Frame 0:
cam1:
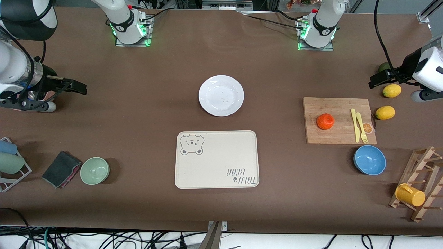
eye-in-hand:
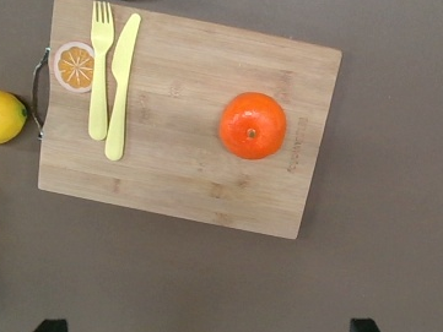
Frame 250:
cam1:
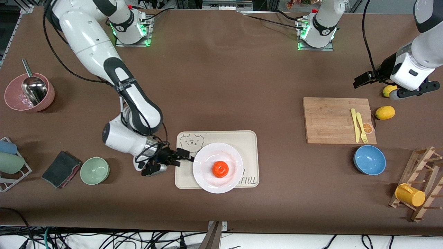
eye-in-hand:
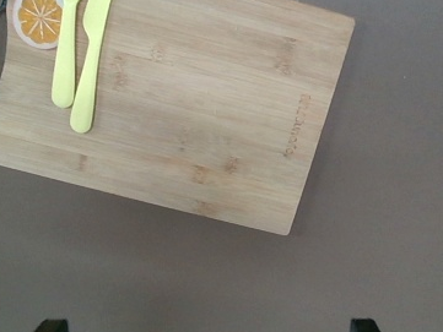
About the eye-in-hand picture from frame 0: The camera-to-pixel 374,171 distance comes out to 57.4cm.
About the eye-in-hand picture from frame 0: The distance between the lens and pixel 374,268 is 61.0cm.
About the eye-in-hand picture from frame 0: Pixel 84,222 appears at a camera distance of 61.8cm.
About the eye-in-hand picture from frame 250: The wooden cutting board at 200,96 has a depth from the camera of 47.5cm.
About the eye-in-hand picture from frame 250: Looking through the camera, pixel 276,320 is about 56.1cm away.
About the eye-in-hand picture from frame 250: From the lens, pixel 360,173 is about 50.5cm away.
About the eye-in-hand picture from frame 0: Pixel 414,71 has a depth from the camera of 53.6cm.
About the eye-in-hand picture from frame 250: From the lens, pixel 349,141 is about 49.5cm away.
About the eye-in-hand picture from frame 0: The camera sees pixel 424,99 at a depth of 54.5cm.
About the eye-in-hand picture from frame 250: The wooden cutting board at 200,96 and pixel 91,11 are 13.1cm apart.
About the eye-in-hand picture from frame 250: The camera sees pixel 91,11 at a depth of 45.1cm.
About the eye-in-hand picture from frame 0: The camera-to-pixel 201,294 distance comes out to 63.7cm.
